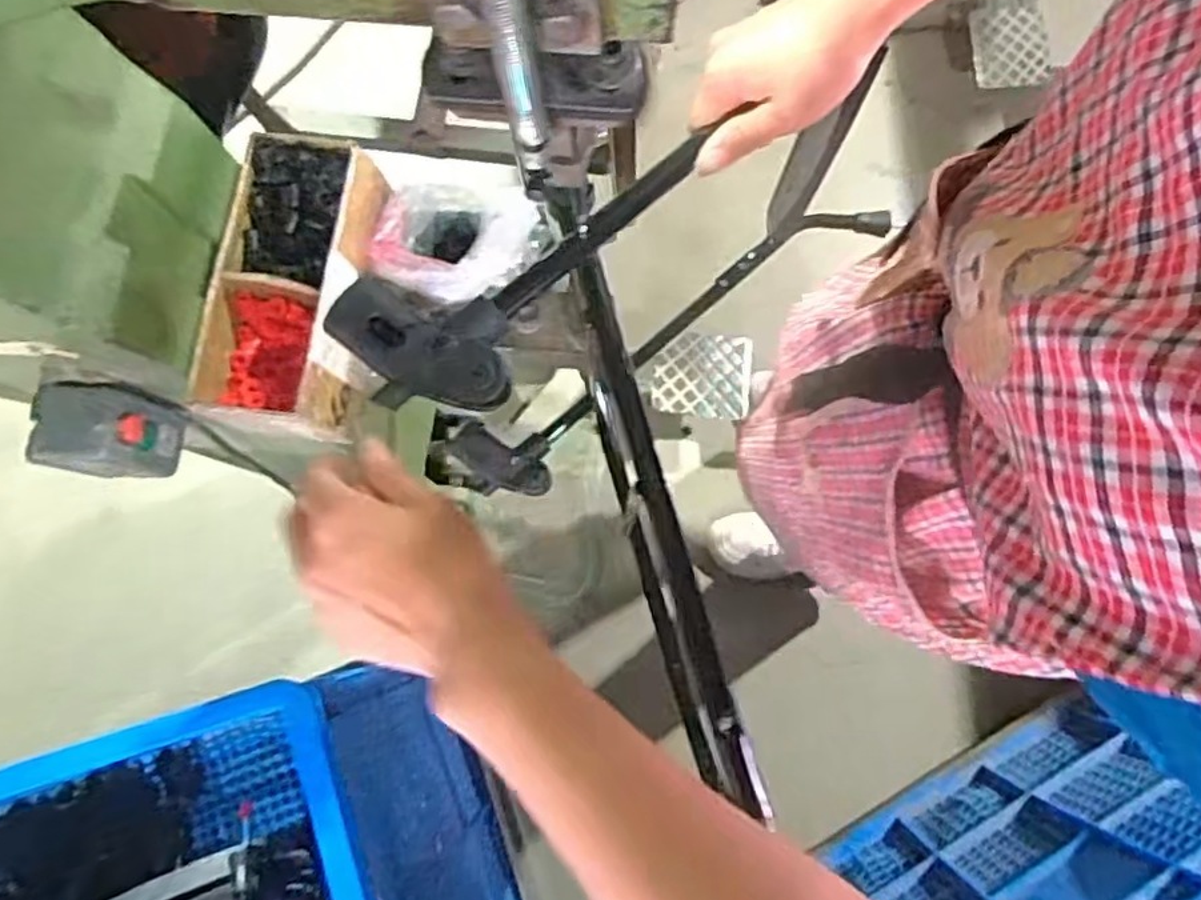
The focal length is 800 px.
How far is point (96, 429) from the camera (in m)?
0.518
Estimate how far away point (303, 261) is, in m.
0.524
